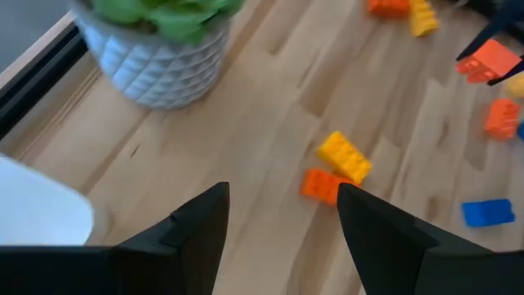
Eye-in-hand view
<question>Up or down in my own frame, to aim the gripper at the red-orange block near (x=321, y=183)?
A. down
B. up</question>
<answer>A. down</answer>
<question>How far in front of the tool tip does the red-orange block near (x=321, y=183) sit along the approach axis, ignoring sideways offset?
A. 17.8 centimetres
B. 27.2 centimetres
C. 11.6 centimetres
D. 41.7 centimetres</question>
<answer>A. 17.8 centimetres</answer>
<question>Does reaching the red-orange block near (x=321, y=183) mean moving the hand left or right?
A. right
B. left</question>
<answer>A. right</answer>
